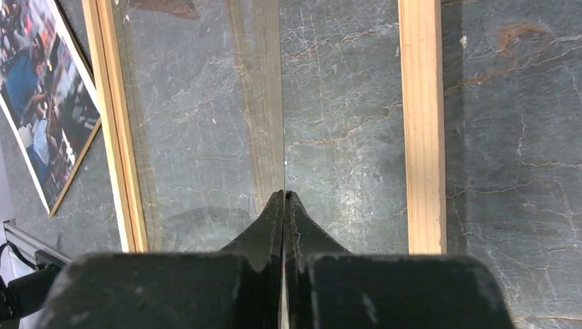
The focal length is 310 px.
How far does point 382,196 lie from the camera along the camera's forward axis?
19.3cm

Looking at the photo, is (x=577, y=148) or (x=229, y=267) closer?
(x=229, y=267)

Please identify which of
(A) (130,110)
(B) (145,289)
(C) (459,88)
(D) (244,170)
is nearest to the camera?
(B) (145,289)

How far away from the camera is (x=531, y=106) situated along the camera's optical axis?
0.146 metres

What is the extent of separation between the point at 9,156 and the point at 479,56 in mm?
787

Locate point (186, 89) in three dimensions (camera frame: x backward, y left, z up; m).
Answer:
(-0.277, 0.095, 0.068)

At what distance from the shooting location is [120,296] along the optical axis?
3.1 cm

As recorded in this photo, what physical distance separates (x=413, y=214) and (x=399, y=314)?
0.151 metres

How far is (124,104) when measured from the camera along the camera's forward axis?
0.331m

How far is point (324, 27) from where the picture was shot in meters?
0.196

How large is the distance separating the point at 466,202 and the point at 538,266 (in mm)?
44

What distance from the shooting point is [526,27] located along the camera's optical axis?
0.143m

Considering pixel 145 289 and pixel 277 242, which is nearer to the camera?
pixel 145 289

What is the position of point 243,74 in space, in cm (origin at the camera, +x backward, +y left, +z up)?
(-23.7, 3.7, 7.0)

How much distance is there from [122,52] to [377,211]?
1.003 feet

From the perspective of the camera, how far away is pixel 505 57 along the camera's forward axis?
0.148 meters

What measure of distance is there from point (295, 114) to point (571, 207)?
6.25 inches

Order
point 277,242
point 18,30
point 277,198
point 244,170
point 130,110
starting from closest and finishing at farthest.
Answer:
point 277,242 < point 277,198 < point 244,170 < point 130,110 < point 18,30

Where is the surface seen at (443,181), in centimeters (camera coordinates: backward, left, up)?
(-16.5, -8.2, -0.9)

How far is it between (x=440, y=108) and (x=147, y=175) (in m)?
0.297

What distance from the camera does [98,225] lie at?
42.3 centimetres

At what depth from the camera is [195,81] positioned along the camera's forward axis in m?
0.269

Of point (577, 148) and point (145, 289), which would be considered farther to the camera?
point (577, 148)
